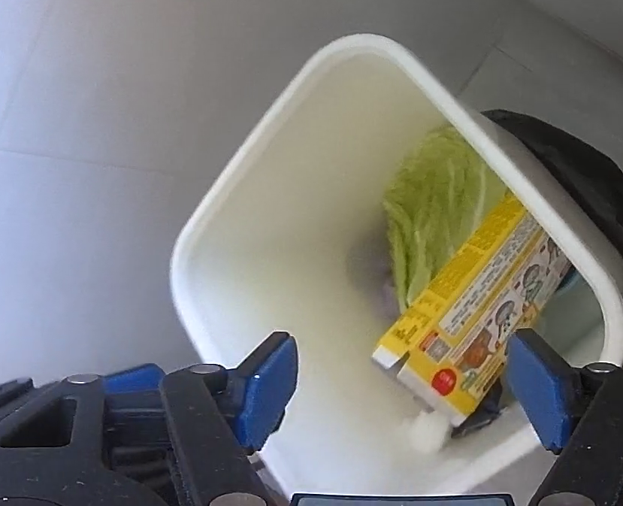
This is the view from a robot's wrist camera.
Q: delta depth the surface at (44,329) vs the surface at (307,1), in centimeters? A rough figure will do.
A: From the viewpoint, the surface at (44,329) is farther than the surface at (307,1) by approximately 9 centimetres.
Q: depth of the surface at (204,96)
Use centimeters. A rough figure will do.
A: The distance between the lens and the surface at (204,96) is 43 centimetres.
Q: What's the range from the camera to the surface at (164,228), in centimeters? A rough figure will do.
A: The range from the camera to the surface at (164,228) is 52 centimetres.
